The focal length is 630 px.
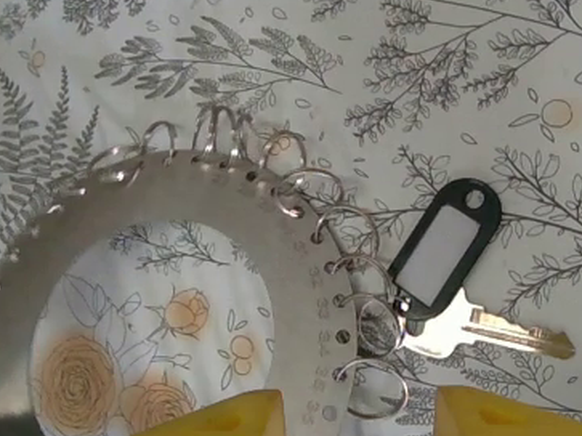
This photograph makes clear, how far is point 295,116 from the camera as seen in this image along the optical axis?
223 millimetres

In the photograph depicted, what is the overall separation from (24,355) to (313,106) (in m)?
0.15

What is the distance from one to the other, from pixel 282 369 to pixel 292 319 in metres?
0.02

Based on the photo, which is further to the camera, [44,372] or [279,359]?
[44,372]

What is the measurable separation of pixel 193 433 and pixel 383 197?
13.7cm

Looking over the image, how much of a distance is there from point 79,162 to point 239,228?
8.7 cm

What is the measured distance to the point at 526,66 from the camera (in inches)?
7.40

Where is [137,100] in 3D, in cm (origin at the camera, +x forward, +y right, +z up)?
(25.6, -6.1, 4.8)

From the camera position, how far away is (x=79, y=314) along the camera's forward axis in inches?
10.11

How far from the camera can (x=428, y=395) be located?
0.633ft

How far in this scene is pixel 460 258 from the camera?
0.19 meters

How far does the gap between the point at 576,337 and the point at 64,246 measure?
190mm

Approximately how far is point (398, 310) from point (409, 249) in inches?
0.77

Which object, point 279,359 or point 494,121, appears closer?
point 494,121

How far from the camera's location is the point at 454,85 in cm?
19.8

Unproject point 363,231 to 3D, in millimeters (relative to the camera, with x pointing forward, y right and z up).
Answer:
(207, 24, -4)

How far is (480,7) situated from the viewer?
196mm

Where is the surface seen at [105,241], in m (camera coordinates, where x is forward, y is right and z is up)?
(0.255, -0.072, -0.009)

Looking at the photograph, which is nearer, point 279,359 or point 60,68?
point 279,359

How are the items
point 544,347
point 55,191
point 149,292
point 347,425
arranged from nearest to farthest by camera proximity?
point 544,347, point 347,425, point 149,292, point 55,191

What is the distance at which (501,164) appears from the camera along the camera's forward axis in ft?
0.62

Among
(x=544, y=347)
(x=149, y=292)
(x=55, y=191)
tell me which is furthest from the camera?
(x=55, y=191)

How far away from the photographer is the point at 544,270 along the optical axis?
0.592ft
